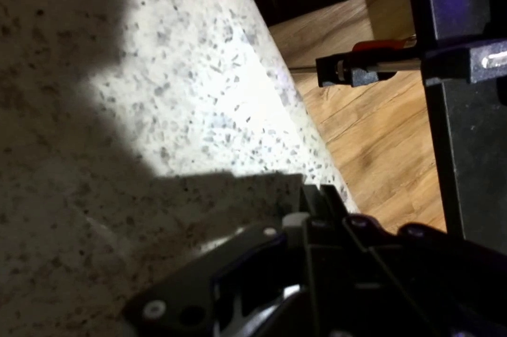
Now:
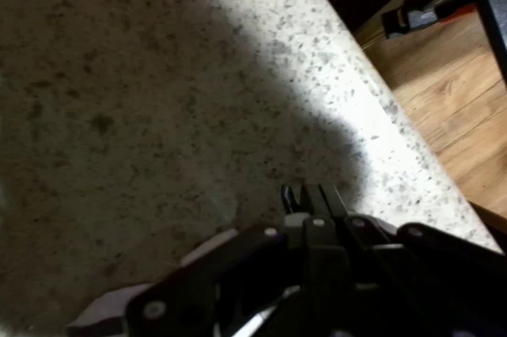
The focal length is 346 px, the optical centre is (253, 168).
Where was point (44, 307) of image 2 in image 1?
out of view
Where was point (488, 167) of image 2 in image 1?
[351, 167]
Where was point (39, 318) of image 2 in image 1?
out of view
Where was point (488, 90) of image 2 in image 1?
[356, 98]
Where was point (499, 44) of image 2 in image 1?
[442, 128]
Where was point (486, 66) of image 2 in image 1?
hidden
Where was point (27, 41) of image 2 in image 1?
out of view
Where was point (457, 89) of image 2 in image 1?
[333, 95]
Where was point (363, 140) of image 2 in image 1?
hidden
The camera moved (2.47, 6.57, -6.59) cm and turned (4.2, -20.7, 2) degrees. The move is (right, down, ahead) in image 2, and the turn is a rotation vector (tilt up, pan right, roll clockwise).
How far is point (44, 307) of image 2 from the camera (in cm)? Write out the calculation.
In image 1: out of view, so can't triangulate
Estimated depth ≈ 26.4 cm
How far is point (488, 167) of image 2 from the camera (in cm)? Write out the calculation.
In image 1: (351, 167)
Lens distortion: small
With the camera's turn undone = (351, 167) rotated by (-4.2, 20.7, -2) degrees = (510, 188)
Shift in x = 510 − 488 = 22 px
Pixels from centre = 510 − 253 = 257 px
Depth = (focal length × move right − pixels from centre × move ahead) / shift = (346 × 2.47 − 257 × (-6.59)) / 22 = (854.62 − (-1693.63)) / 22 = 2548.25 / 22 = 115.8 cm
